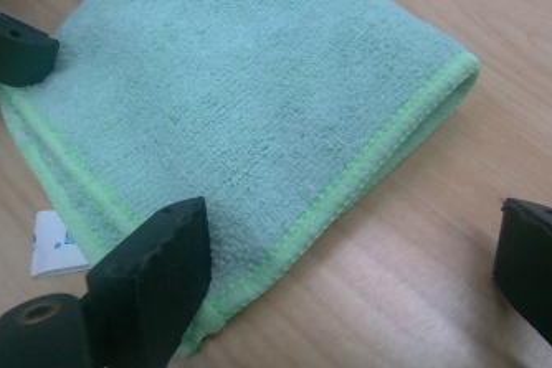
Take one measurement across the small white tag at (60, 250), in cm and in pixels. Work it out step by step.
Real span ≈ 1.7 cm
Endpoints: (60, 218), (60, 273)
Apparent span = 273 - 218 = 55 px
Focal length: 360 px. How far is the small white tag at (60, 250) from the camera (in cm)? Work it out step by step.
Distance from the camera = focal length * real span / apparent span = 360 * 1.7 / 55 = 11.1 cm
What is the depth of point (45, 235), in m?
0.111
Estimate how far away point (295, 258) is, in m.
0.095
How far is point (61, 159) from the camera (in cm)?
11.5
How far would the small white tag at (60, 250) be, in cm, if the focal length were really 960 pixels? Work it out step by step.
Distance from the camera = focal length * real span / apparent span = 960 * 1.7 / 55 = 29.7 cm
